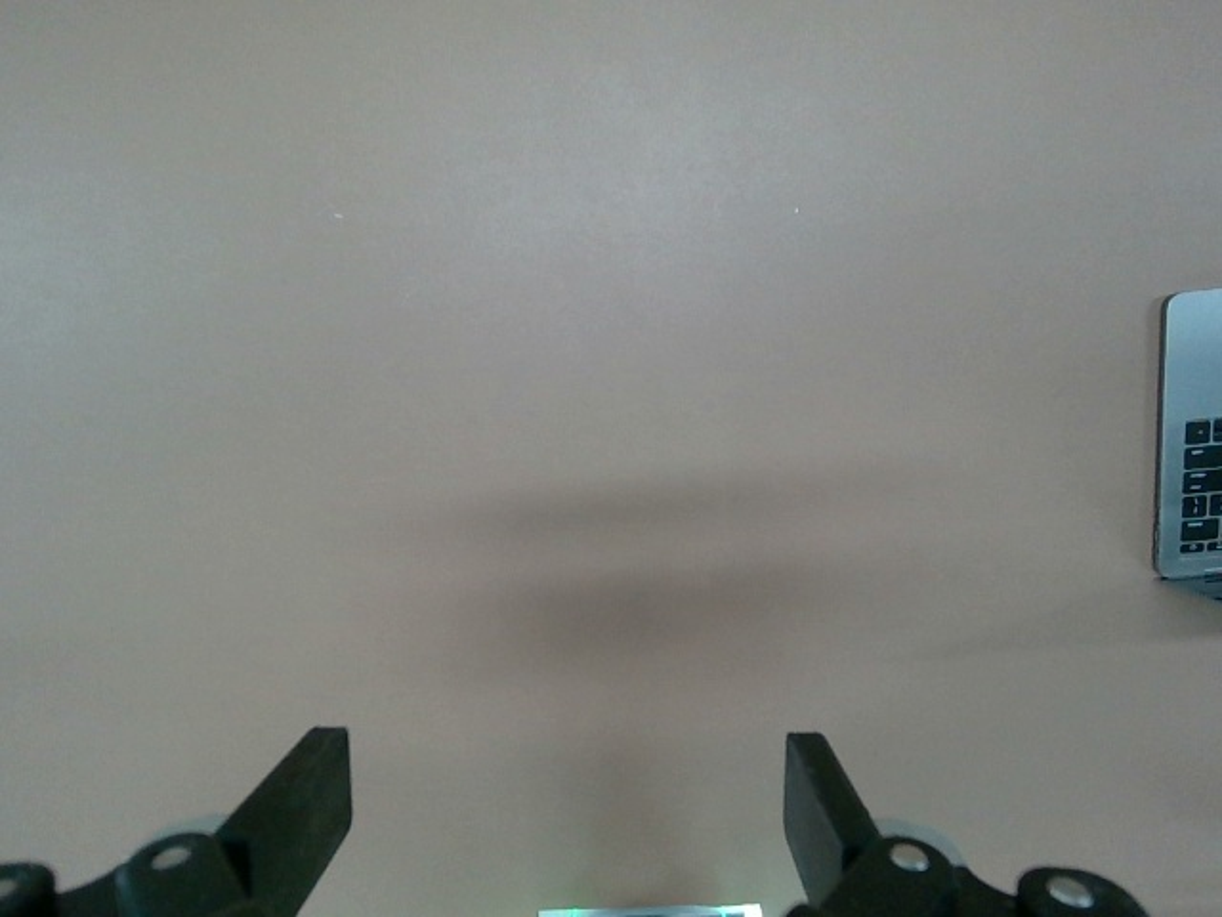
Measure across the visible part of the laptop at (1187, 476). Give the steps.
Real size: about 21.8 cm
Edges: (1187, 293), (1187, 587)
Size in pixels = 587 - 293 = 294 px
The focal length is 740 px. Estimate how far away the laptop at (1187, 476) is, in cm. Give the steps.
Distance from the camera = focal length * real size / size in pixels = 740 * 21.8 / 294 = 54.9 cm
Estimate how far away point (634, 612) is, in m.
0.580
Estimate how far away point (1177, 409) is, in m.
0.524
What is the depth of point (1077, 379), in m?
0.528
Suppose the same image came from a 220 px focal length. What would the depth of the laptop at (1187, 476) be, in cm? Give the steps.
Distance from the camera = focal length * real size / size in pixels = 220 * 21.8 / 294 = 16.3 cm
